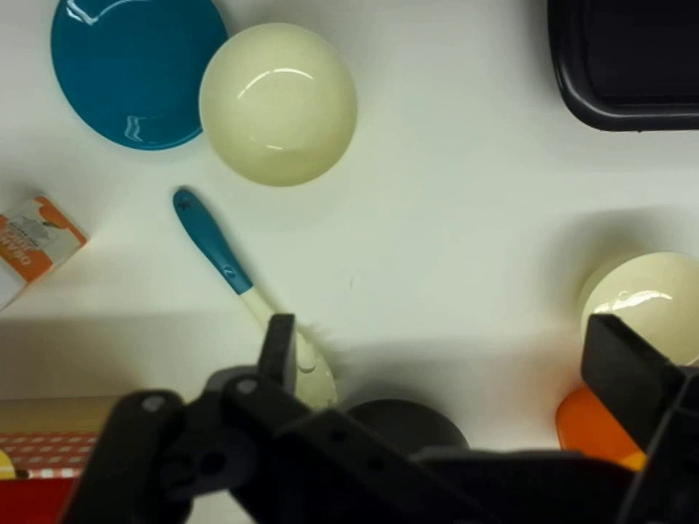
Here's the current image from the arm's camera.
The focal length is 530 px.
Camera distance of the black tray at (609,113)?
28.6cm.
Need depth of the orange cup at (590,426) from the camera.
34.3cm.
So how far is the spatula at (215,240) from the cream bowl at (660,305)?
27.5cm.
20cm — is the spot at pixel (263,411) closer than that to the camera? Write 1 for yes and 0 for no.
1
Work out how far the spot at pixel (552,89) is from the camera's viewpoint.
30.8cm.
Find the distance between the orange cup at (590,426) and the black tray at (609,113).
19.2cm.
